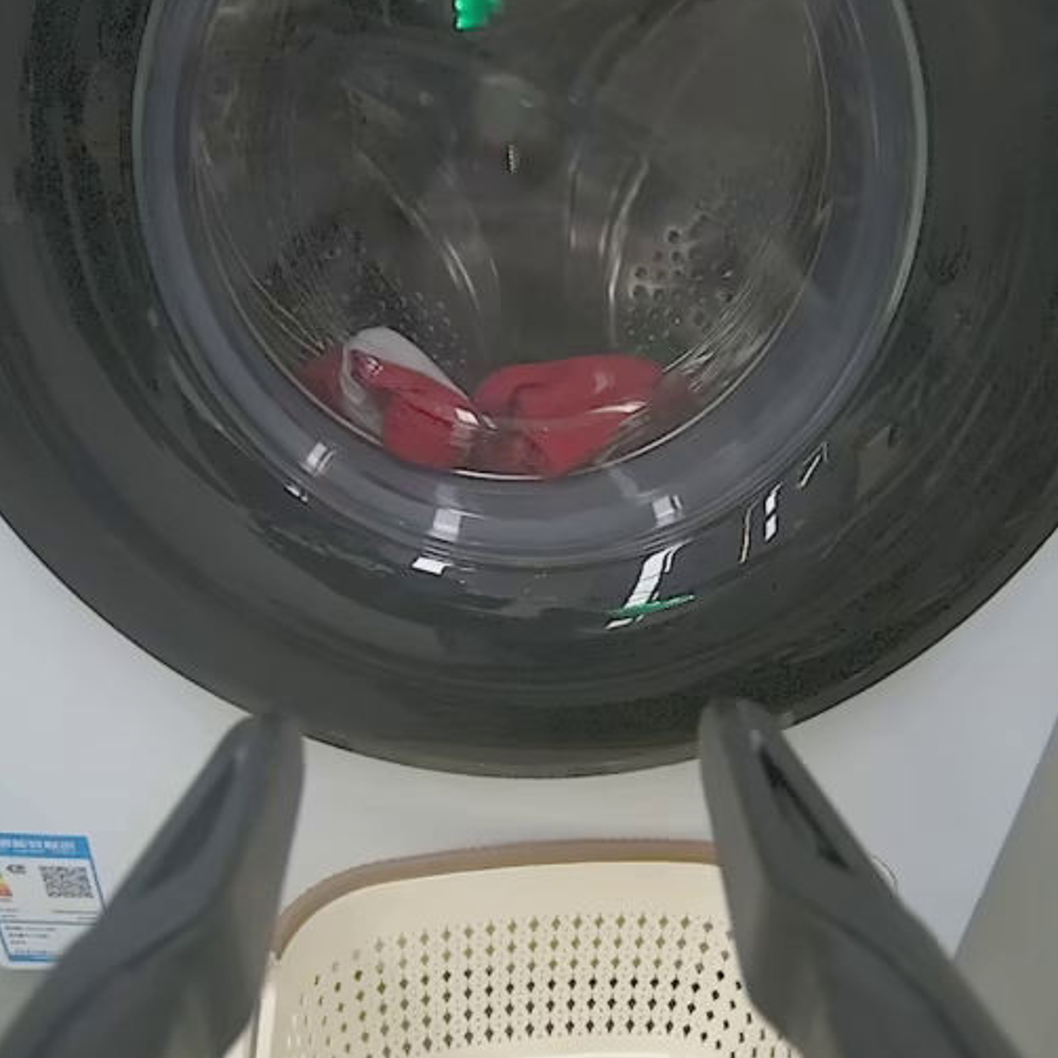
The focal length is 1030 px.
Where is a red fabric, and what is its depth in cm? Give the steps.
Location: (558, 402)
Edges: (566, 360), (576, 467)
Size in the image = √((576 − 566)² + (467 − 360)²) = 107 px
Physical size ≈ 5.3 cm
Distance = focal length × physical size / size in the image = 1030 × 5.3 / 107 = 51.0 cm
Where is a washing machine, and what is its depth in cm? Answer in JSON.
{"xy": [501, 238], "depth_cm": 47.4}
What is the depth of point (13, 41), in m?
0.338
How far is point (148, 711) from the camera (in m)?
0.507
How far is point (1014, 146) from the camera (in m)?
0.353
